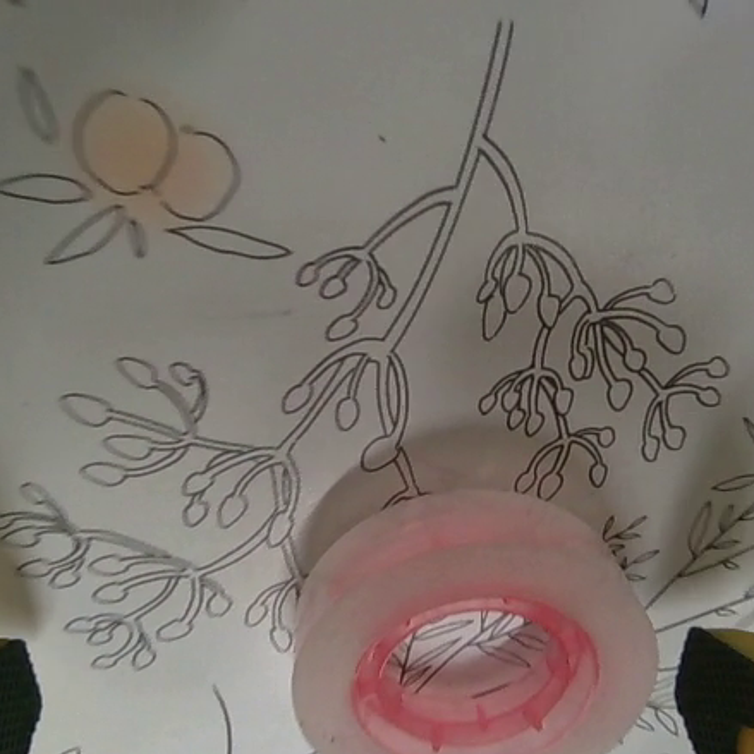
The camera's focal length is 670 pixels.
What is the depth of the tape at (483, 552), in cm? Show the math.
Physical size: about 4.8 cm
Opposite edges: (296, 647), (656, 647)
Apparent size = 656 - 296 = 360 px
Depth = focal length * physical size / apparent size = 670 * 4.8 / 360 = 8.9 cm
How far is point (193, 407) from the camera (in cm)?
8.5
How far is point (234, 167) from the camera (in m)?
0.073
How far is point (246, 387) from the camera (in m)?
0.084
